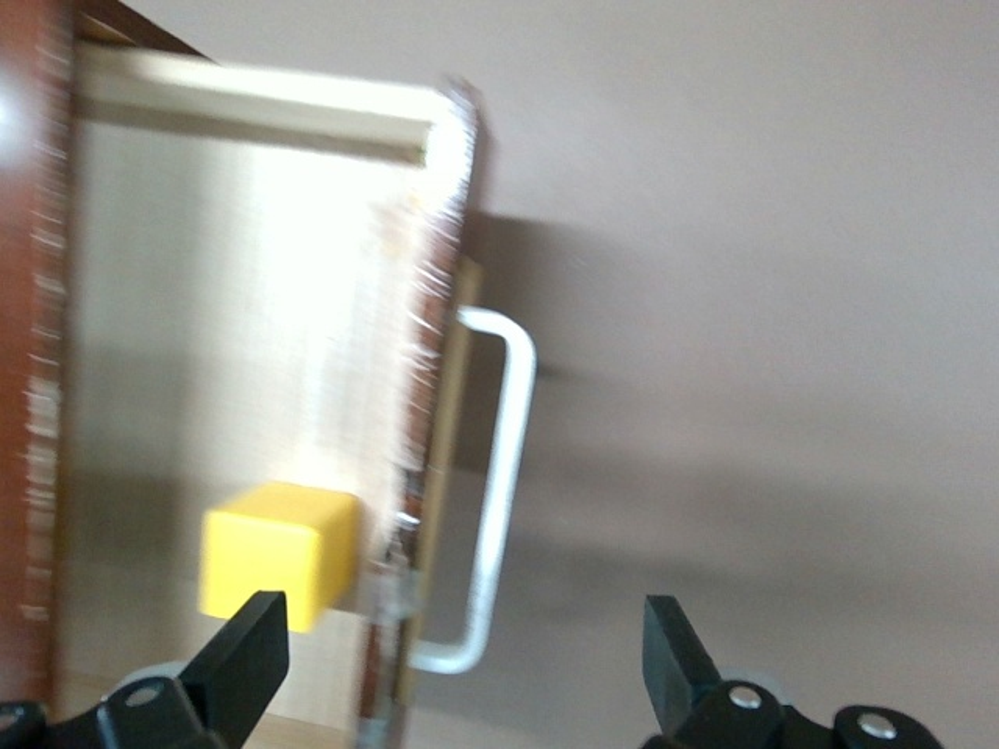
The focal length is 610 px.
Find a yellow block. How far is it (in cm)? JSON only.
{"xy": [283, 537], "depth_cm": 25.8}
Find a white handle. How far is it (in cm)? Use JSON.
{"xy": [431, 656], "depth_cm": 27.9}
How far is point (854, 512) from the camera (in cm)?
38.7
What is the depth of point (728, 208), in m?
0.378
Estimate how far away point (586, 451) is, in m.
0.409
